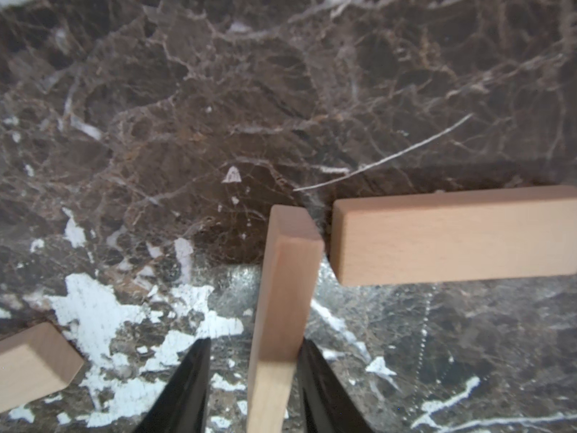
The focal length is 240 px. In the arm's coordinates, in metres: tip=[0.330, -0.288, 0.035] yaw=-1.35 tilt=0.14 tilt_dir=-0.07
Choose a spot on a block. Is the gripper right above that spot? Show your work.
Block: at (520, 232)
Spot straight below the gripper: (254, 353)
Error right in the image ≈ 0.094 m
Error up in the image ≈ 0.044 m
Image right, in the arm's axes = (cos(yaw), sin(yaw)) = (cos(-1.35), sin(-1.35)) = (0.219, -0.976)
Image up, in the arm's axes = (-sin(yaw), cos(yaw)) = (0.976, 0.219)
Move = error right × image right + error up × image up = 0.094 × (0.219, -0.976) + 0.044 × (0.976, 0.219) = (0.064, -0.082) m
New position = tip + move = (0.330, -0.288) + (0.064, -0.082) = (0.394, -0.370) m
Distance to move = √(0.064² + (-0.082)²) = 0.104 m
Lined up (within 0.02 m)? 0.104 ≥ 0.02, so no
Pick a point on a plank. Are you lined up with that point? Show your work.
Plank: at (294, 248)
Spot straight below the gripper: (254, 353)
Error right in the image ≈ 0.012 m
Error up in the image ≈ 0.044 m
Image right, in the arm's axes = (cos(yaw), sin(yaw)) = (cos(-1.35), sin(-1.35)) = (0.219, -0.976)
Image up, in the arm's axes = (-sin(yaw), cos(yaw)) = (0.976, 0.219)
Move = error right × image right + error up × image up = 0.012 × (0.219, -0.976) + 0.044 × (0.976, 0.219) = (0.046, -0.002) m
New position = tip + move = (0.330, -0.288) + (0.046, -0.002) = (0.376, -0.290) m
Distance to move = √(0.046² + (-0.002)²) = 0.046 m
Lined up (within 0.02 m)? 0.046 ≥ 0.02, so no
